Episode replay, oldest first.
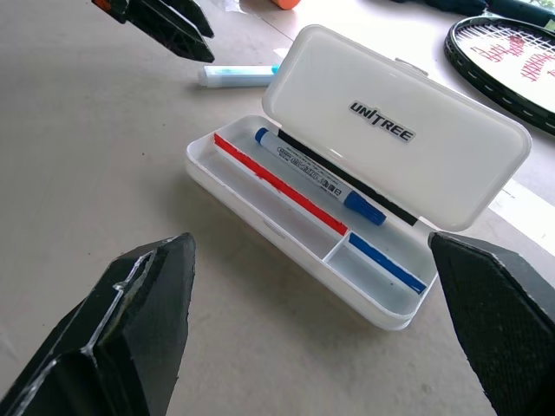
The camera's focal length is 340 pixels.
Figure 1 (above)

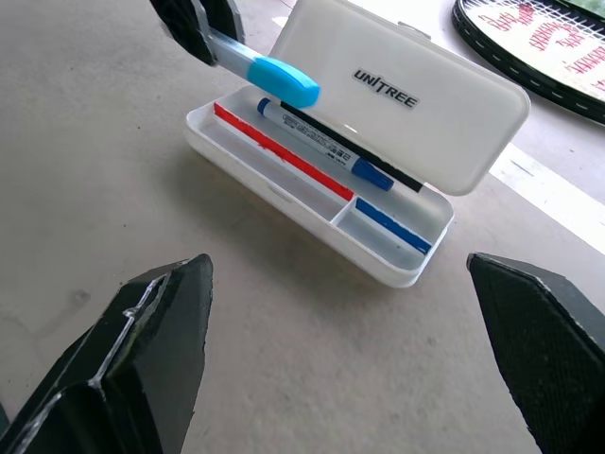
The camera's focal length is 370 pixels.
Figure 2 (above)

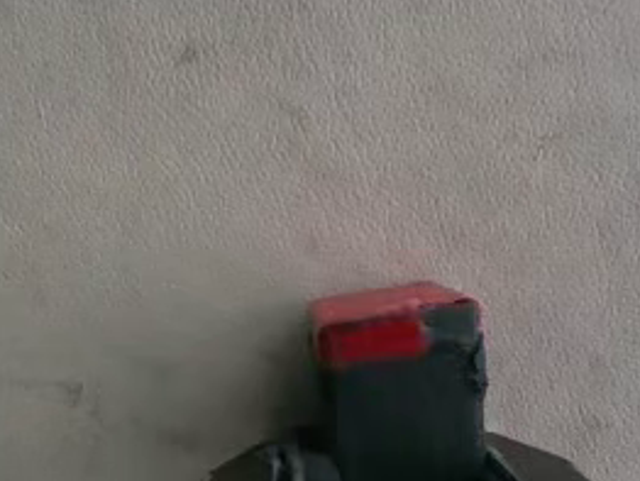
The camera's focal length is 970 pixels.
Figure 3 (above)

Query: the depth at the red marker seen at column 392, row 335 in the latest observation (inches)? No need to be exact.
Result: Approx. 3in
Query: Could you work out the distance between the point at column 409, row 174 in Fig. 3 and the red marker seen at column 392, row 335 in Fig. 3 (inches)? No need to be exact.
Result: Approx. 1in
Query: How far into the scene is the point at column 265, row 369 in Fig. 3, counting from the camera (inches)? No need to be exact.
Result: Approx. 4in
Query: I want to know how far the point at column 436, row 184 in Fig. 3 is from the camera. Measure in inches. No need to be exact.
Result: Approx. 4in
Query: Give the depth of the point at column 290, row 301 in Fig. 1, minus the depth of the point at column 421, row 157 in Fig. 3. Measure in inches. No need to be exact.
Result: 4in
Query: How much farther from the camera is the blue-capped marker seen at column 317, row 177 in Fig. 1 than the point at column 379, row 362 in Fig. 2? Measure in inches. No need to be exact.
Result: 3in
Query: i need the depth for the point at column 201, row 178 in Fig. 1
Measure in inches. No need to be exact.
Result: Approx. 10in
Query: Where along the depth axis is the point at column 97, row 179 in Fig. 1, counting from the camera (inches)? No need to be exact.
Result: Approx. 10in
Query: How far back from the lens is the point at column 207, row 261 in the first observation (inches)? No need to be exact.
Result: Approx. 8in
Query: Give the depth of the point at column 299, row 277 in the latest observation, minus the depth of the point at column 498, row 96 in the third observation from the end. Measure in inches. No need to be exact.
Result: -12in
